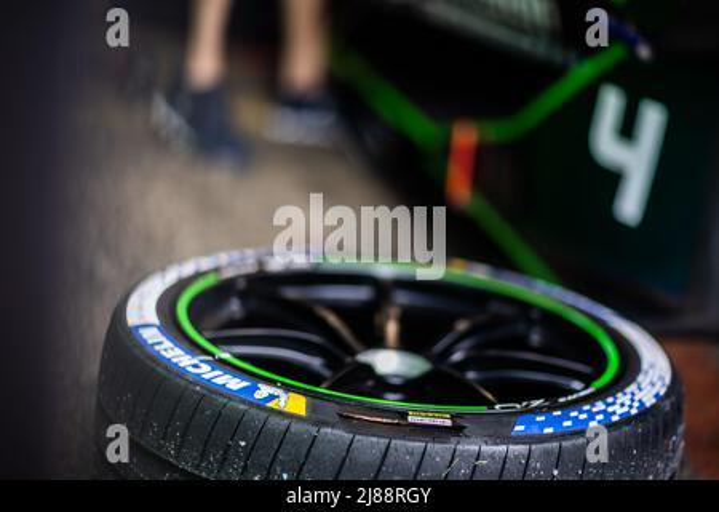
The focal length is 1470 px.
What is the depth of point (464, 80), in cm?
293.3
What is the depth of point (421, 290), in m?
2.152
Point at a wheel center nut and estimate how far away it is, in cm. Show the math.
Location: (395, 364)
Endpoints: (355, 357), (430, 368)
Span in the image = sqrt((430 - 355)^2 + (368 - 357)^2) = 76 px
Actual span: about 9.8 cm
Distance = focal length * actual span / span in the image = 1470 * 9.8 / 76 = 189.6 cm
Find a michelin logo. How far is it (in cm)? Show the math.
Location: (214, 372)
Endpoints: (133, 332), (302, 413)
Span in the image = sqrt((302 - 133)^2 + (413 - 332)^2) = 187 px
Actual span: about 22.0 cm
Distance = focal length * actual span / span in the image = 1470 * 22.0 / 187 = 172.9 cm
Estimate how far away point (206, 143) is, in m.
3.312
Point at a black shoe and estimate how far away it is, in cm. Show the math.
Location: (200, 124)
Endpoints: (155, 95), (246, 156)
Span in the image = sqrt((246 - 155)^2 + (156 - 95)^2) = 110 px
Actual span: about 24.8 cm
Distance = focal length * actual span / span in the image = 1470 * 24.8 / 110 = 331.4 cm
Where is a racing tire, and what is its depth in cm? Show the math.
Location: (365, 434)
Endpoints: (101, 386), (681, 424)
Span in the image = sqrt((681 - 101)^2 + (424 - 386)^2) = 581 px
Actual span: about 66.8 cm
Distance = focal length * actual span / span in the image = 1470 * 66.8 / 581 = 169.0 cm
